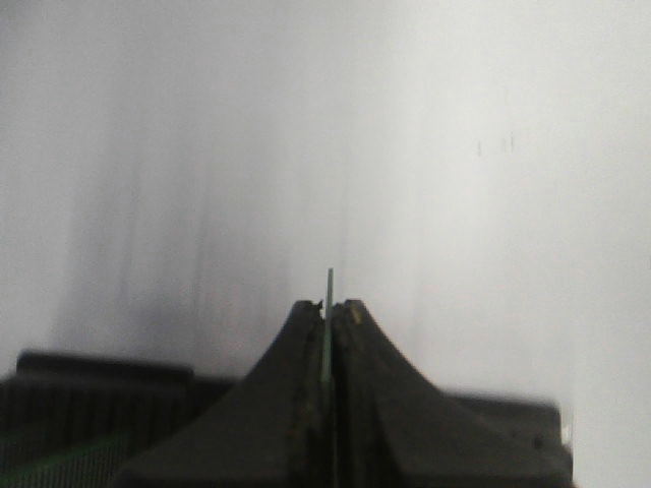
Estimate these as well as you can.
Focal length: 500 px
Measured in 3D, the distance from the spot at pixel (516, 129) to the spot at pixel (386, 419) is 0.235 m.
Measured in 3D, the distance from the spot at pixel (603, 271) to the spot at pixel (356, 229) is 0.125 m.
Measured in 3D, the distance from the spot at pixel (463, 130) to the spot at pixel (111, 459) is 0.231 m.
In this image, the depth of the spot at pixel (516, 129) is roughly 0.269 m.
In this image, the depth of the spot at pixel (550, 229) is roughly 0.258 m.
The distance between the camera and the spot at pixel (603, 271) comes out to 0.252 m.
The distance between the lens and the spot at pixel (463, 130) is 0.271 m.
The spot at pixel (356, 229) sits 0.267 m from the camera.
